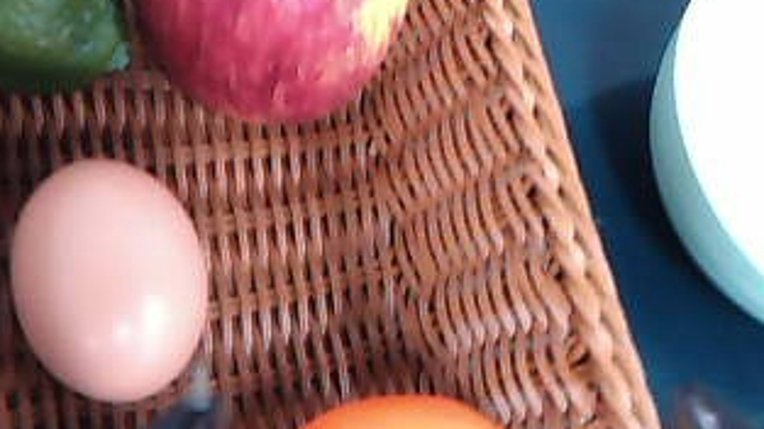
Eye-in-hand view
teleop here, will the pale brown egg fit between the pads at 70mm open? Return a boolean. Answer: True
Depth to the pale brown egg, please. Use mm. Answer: 254
